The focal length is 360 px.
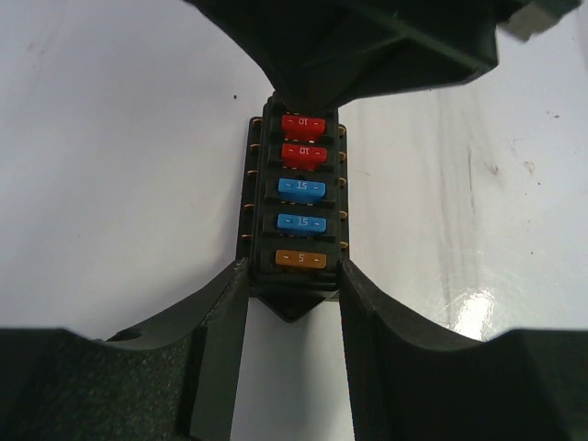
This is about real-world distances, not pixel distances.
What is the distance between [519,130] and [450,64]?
0.165 m

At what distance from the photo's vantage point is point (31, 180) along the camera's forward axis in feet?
0.561

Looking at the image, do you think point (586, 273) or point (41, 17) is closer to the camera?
point (586, 273)

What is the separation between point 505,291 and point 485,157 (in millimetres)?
78

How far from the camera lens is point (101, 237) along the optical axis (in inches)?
6.50

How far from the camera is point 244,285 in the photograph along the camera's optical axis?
0.129m

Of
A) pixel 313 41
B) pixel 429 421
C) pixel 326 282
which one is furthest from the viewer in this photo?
pixel 326 282

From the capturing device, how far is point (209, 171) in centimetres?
18.4

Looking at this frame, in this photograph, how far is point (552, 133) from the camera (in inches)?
8.63

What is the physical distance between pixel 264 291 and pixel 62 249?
0.309ft

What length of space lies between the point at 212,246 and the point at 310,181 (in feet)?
0.185

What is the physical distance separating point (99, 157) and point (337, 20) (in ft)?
0.470

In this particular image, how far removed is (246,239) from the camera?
15.6 centimetres

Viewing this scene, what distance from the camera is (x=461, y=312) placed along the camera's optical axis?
17.1 centimetres

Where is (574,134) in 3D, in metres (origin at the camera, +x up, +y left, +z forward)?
(0.054, -0.174, 0.221)

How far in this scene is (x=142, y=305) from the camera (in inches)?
6.16

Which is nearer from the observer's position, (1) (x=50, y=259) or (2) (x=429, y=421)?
(2) (x=429, y=421)

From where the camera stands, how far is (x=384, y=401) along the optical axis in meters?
0.070

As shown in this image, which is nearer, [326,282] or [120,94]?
[326,282]

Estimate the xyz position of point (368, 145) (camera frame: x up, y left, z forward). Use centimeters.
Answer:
(4.3, -4.2, 20.1)

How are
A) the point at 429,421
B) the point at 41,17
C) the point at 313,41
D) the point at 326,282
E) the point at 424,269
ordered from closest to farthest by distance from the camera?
the point at 429,421 → the point at 313,41 → the point at 326,282 → the point at 424,269 → the point at 41,17

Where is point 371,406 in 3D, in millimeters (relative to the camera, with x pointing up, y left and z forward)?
(-42, -18, 82)

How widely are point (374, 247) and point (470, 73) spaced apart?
0.107m
